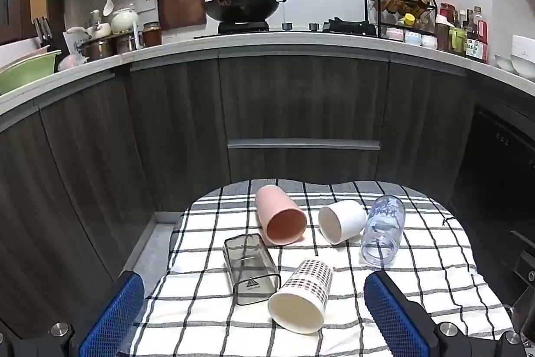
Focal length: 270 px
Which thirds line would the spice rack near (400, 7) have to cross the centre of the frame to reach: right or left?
left
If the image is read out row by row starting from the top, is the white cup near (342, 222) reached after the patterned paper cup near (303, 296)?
no
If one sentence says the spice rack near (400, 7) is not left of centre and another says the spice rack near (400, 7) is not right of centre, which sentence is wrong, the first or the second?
the second
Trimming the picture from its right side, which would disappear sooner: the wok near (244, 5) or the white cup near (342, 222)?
the white cup
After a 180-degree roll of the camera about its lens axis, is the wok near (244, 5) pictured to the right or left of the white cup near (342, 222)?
right
